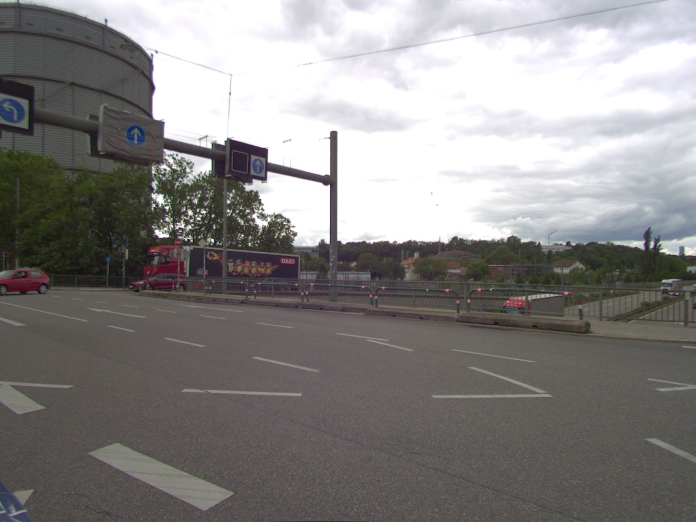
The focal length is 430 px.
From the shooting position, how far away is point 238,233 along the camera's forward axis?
51.4 metres

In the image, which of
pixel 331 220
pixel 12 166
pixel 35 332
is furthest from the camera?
pixel 12 166

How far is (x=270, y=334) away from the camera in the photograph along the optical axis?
435 inches

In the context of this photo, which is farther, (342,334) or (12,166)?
(12,166)

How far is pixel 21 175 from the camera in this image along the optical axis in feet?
161

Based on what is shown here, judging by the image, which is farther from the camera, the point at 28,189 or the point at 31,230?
the point at 28,189

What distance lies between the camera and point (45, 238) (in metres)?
38.1

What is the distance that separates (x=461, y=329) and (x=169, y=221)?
39508mm

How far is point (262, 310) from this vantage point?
1835cm

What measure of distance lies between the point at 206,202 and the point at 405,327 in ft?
124

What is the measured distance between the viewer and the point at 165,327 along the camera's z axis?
12174mm

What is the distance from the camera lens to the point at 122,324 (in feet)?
42.2

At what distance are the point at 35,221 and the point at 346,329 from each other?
4130 centimetres

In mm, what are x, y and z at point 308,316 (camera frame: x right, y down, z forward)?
(-1471, 2016, 16062)

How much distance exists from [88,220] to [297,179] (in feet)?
105

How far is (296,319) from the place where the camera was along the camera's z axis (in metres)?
15.2

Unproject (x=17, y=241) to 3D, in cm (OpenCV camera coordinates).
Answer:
(-3561, -202, 4501)

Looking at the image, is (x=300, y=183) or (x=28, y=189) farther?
(x=28, y=189)

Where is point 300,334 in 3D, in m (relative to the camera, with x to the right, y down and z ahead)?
(-1.23, 1.82, 11.09)

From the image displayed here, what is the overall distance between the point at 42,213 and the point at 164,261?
15506 mm

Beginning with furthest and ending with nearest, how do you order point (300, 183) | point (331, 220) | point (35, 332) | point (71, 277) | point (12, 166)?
point (12, 166) > point (71, 277) > point (331, 220) > point (300, 183) > point (35, 332)

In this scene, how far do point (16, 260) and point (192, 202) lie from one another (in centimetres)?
1703

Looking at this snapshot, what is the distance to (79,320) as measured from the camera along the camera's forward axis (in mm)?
13705
